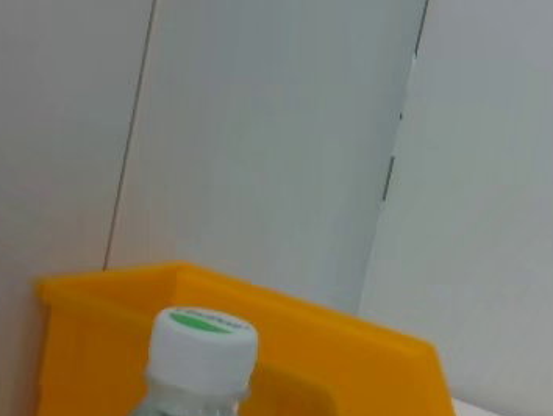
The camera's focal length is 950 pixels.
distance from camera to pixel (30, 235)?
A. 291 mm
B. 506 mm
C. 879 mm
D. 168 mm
B.
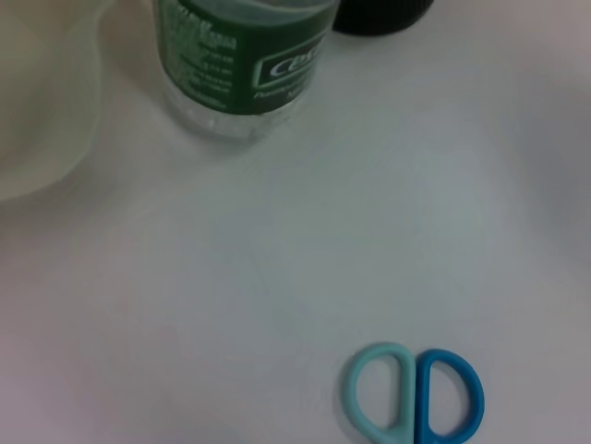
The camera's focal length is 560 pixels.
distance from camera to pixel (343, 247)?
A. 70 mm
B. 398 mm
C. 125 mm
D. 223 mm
D.
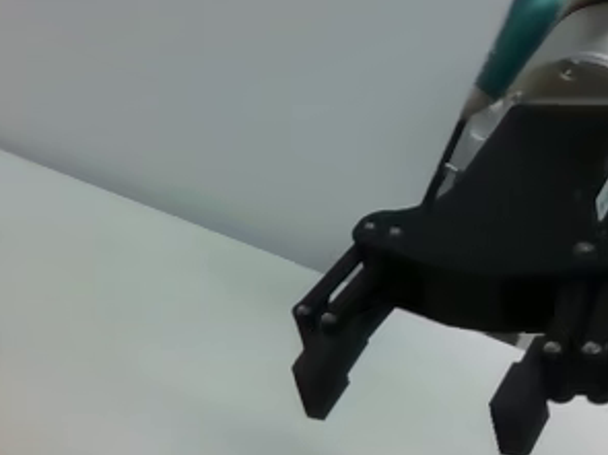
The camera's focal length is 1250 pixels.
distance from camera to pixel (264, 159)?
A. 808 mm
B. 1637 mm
A.
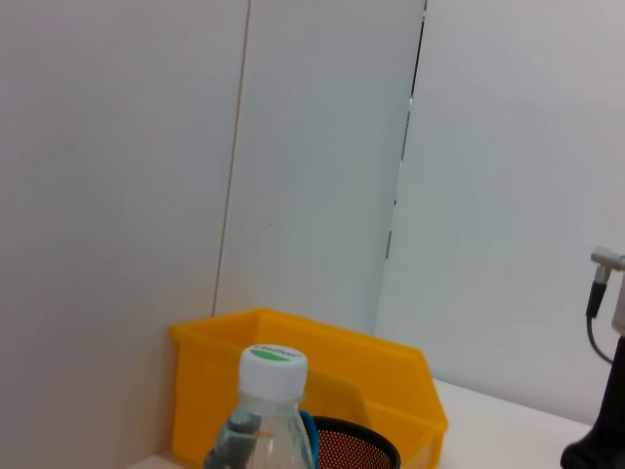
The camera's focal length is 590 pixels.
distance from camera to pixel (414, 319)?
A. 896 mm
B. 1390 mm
A.
